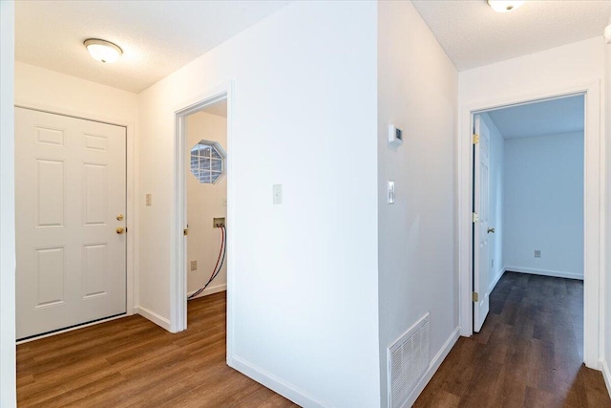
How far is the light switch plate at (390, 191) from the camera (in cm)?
157.5
